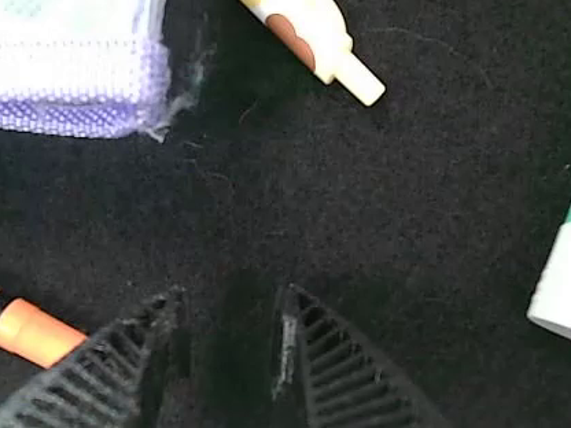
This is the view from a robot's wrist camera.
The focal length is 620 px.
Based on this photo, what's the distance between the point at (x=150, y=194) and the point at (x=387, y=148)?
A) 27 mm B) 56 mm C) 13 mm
B
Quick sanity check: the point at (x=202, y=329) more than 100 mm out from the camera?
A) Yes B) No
A
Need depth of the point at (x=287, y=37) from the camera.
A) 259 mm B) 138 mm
B
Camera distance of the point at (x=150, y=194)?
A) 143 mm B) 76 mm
A
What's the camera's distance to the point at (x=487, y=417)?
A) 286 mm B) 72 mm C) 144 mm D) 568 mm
C
